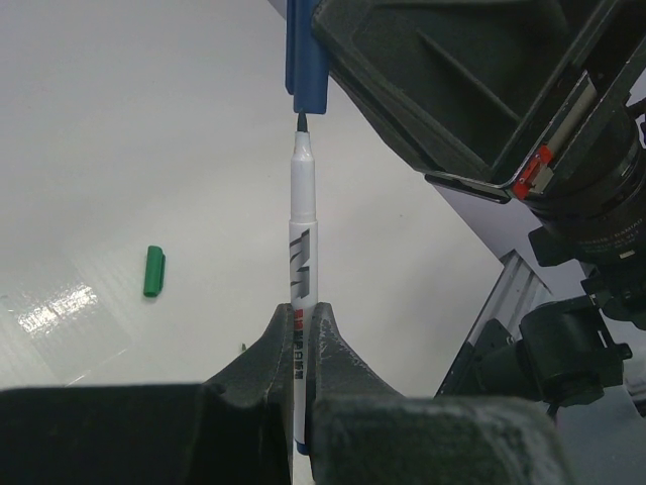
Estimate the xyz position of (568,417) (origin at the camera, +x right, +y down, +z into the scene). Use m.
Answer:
(0.321, 0.229, 0.518)

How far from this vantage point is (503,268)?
0.64 m

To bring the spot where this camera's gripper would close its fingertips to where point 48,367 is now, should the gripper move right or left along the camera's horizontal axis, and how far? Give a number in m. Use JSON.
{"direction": "left", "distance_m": 0.168}

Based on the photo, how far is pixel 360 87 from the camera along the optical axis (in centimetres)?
13.0

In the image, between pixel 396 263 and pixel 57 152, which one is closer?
pixel 57 152

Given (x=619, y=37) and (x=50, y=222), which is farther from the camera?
(x=50, y=222)

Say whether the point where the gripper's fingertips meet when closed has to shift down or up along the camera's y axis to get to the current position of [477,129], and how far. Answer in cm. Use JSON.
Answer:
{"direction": "up", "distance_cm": 6.6}

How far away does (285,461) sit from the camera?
0.07 m

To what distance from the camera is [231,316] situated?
1.087 feet

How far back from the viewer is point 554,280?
66.0cm

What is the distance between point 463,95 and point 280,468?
127 millimetres

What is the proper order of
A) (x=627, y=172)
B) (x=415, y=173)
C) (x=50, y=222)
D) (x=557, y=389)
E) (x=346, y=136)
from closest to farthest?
(x=627, y=172) → (x=50, y=222) → (x=557, y=389) → (x=346, y=136) → (x=415, y=173)

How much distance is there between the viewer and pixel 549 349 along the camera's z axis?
360 mm

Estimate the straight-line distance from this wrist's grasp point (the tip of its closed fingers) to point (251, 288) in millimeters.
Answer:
218

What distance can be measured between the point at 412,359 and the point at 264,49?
0.49 metres

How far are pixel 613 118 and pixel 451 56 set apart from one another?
80mm

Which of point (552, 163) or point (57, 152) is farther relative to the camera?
point (57, 152)

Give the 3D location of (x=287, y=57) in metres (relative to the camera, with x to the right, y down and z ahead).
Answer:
(-0.013, -0.062, 0.127)

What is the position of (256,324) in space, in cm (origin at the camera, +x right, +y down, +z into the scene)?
(-6.2, 6.8, 34.0)

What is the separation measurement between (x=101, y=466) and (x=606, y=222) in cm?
22.4

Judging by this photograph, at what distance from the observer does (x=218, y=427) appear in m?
0.04

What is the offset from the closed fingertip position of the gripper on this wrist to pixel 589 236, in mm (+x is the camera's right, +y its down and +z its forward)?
(144, -29, 53)

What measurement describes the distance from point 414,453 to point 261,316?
0.33m

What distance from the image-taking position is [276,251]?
39.6 cm

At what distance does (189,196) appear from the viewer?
1.227 feet

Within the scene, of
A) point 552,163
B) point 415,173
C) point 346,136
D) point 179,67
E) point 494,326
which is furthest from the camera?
point 415,173

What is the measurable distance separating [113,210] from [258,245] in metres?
0.13
